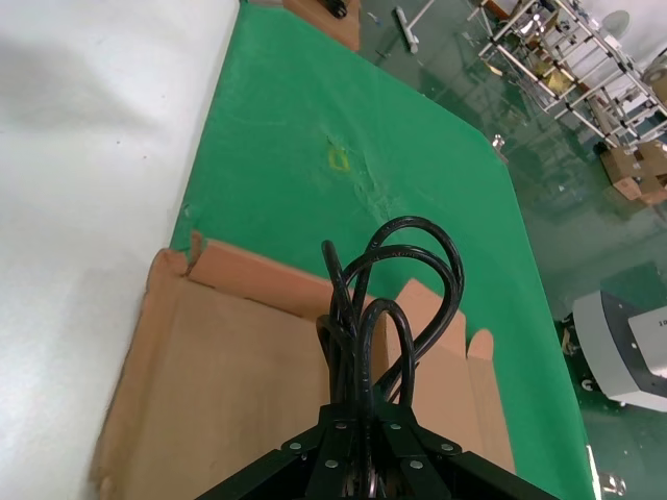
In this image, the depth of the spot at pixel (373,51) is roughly 2.867 metres.
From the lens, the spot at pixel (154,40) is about 0.475 metres away.
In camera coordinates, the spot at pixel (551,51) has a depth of 4.069 metres.
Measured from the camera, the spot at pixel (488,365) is 0.520 metres away.
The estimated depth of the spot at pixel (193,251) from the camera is 0.330 metres.
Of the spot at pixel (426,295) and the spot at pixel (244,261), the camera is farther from the spot at pixel (426,295).
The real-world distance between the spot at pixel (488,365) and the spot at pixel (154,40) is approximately 0.568 metres.
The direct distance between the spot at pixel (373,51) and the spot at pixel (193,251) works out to 2.932 metres.
